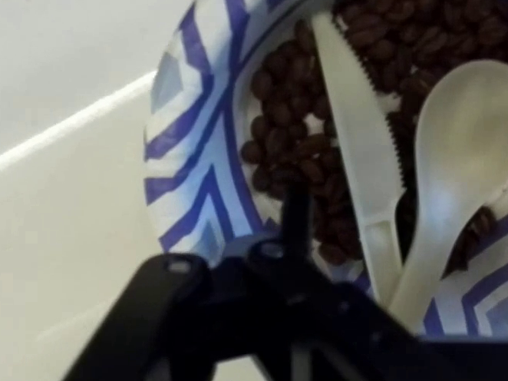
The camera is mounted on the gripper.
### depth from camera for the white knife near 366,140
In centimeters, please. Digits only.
17

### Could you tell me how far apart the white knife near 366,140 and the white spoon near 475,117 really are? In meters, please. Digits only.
0.03

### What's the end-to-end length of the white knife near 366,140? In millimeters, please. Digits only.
79

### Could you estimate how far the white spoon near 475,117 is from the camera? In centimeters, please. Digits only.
17

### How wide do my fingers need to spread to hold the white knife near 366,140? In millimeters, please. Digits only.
16

